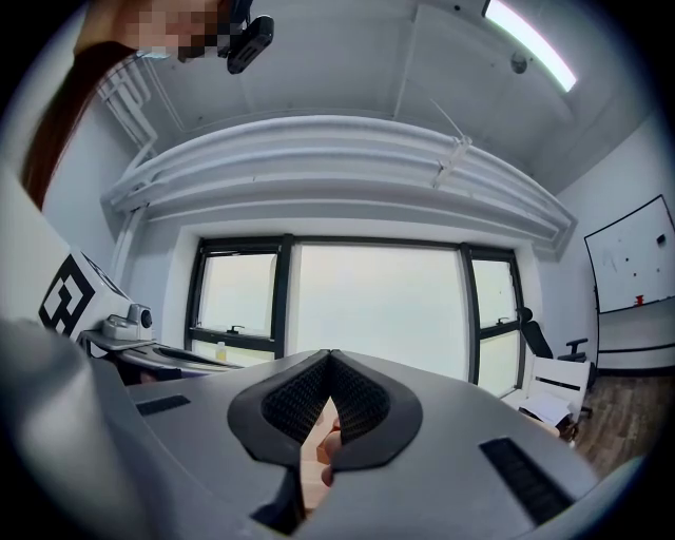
Checking: how far is the spot at pixel (350, 192) from my camera right now, in cm? Tell me briefly.
Answer:
The camera is 108.3 cm from the spot at pixel (350, 192).
The spot at pixel (460, 307) is how far from the camera, in cm? Tell me briefly.
Answer:
The spot at pixel (460, 307) sits about 122.9 cm away.
How far from the camera would you say the spot at pixel (394, 330) is, in cm? Tell me briefly.
Answer:
Depth: 117.7 cm.
